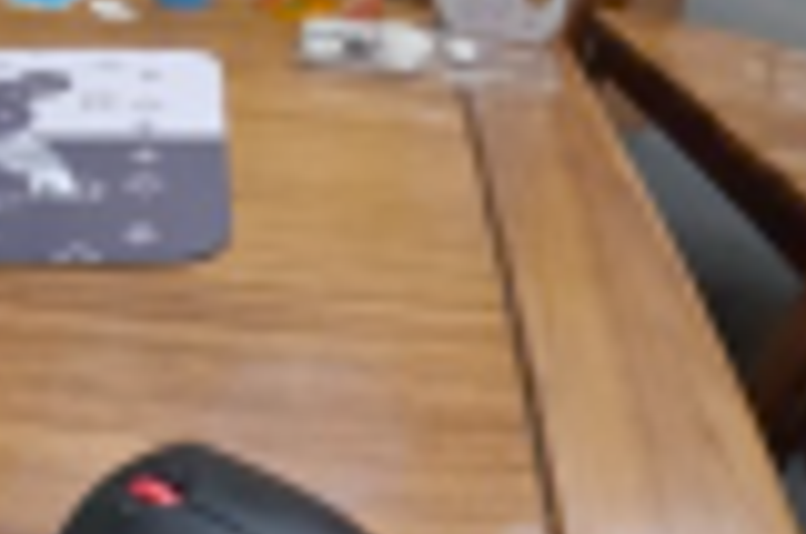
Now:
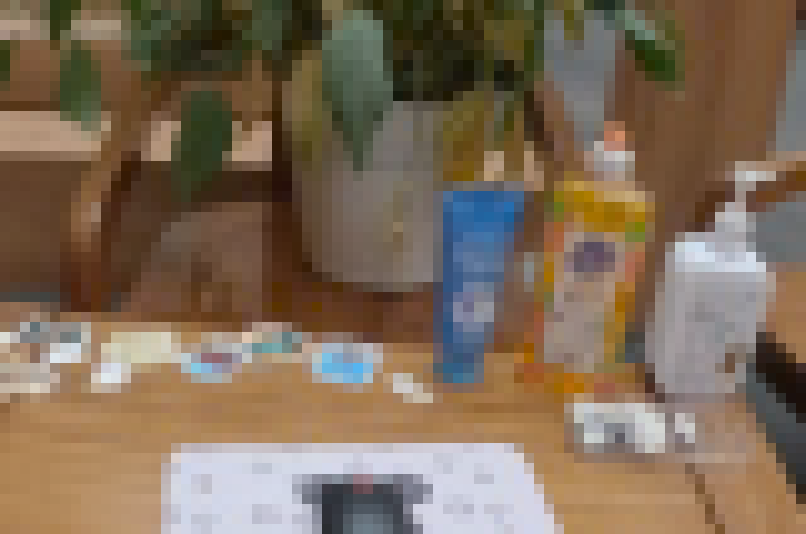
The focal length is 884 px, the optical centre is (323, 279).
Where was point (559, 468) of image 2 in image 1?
[266, 79]
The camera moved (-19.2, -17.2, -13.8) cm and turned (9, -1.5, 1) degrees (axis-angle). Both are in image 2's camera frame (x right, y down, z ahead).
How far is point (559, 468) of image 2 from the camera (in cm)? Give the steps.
Match in image 1: (266, 79)
Lens distortion: too large to triangulate
Depth by eye ≈ 61.8 cm
